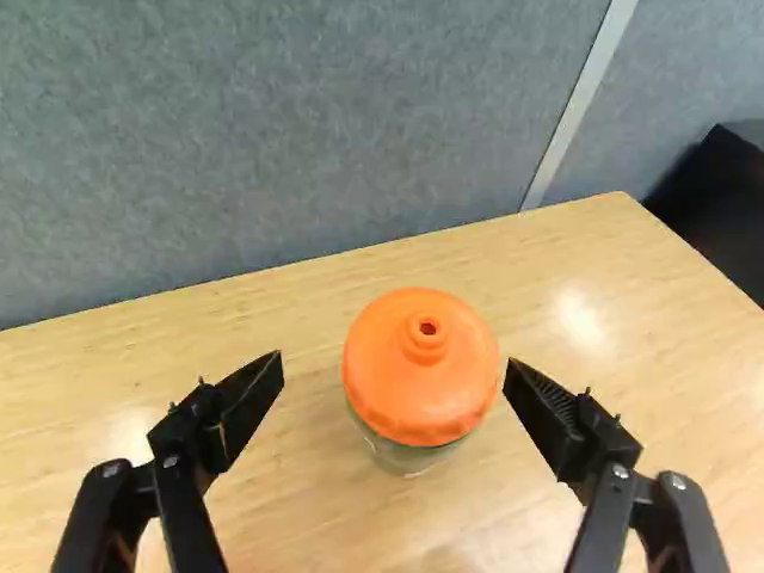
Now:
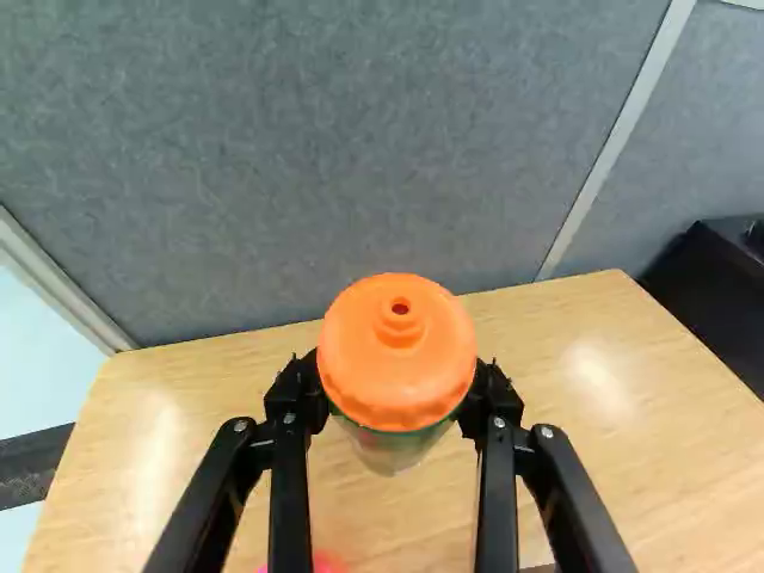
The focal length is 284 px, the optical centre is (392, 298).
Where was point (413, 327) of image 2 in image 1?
moved
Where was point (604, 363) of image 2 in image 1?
[610, 309]
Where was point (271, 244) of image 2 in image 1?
[109, 159]
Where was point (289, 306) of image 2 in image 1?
[183, 260]
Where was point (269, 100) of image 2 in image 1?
out of view
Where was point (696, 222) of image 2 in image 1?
[716, 126]
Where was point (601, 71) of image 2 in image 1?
out of view
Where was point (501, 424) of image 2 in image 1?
on the gripper
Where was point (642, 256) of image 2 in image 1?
[649, 175]
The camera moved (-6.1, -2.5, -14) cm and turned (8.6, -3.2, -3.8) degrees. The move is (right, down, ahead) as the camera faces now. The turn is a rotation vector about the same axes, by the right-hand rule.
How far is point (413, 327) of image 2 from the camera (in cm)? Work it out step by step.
Match in image 1: it moved, so can't triangulate
Depth by eye ≈ 10.3 cm
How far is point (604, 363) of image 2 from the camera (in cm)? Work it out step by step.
Match in image 1: (610, 309)
Lens distortion: small
Corrected for the turn = (610, 309) rotated by (-8.6, 3.2, 3.8) degrees = (639, 370)
Shift in x = 639 − 604 = 35 px
Pixels from centre = 639 − 392 = 247 px
Depth = (focal length × move right − pixels from centre × move ahead) / shift = (284 × (-6.1) − 247 × (-14)) / 35 = (-1732.4 − (-3458)) / 35 = 1725.6 / 35 = 49.3 cm
